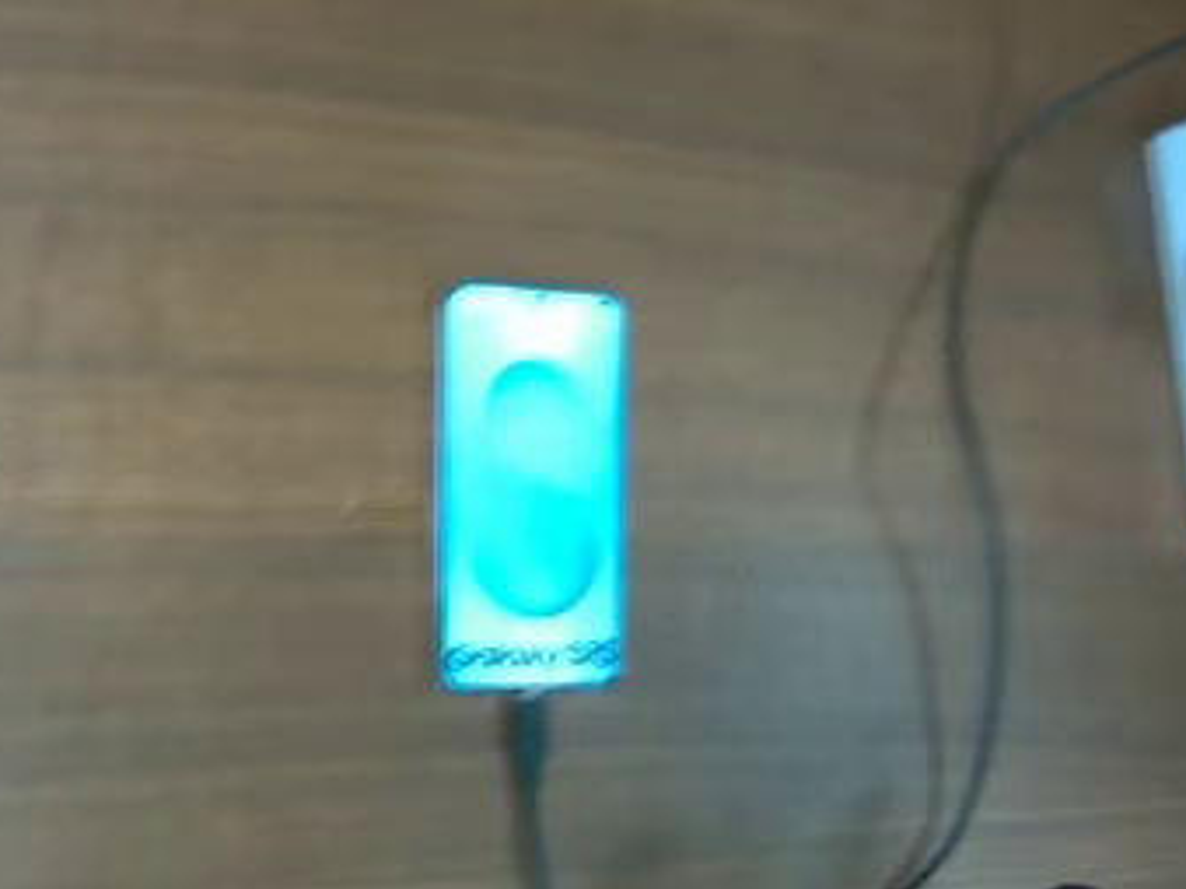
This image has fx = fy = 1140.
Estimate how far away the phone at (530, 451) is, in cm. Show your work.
True size ≈ 14.5 cm
Edges: (528, 688), (533, 289)
Size in the image = √((533 - 528)² + (688 - 289)²) = 399 px
Distance from the camera = focal length × true size / size in the image = 1140 × 14.5 / 399 = 41.4 cm
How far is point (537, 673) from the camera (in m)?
0.41
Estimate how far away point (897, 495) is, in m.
0.48
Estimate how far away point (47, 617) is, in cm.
36.7
